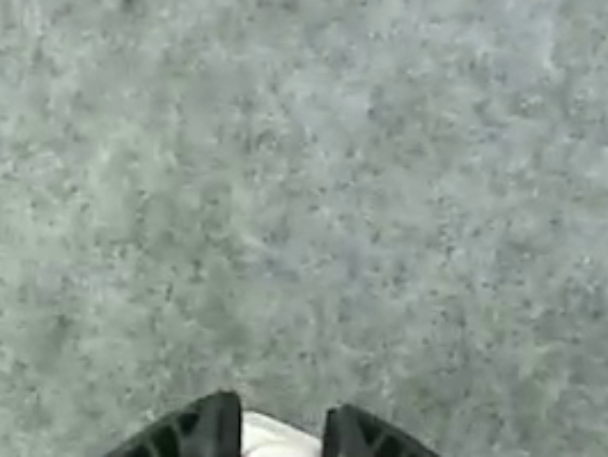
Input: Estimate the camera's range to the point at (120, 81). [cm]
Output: Roughly 20.4 centimetres.
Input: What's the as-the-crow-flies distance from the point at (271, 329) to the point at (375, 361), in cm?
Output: Roughly 2.0 centimetres.
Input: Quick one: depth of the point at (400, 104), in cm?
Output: Roughly 19.1 centimetres.
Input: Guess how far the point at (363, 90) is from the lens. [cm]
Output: Roughly 19.3 centimetres.
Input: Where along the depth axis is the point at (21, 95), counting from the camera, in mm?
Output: Roughly 207 millimetres.
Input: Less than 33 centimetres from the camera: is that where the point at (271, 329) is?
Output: Yes.
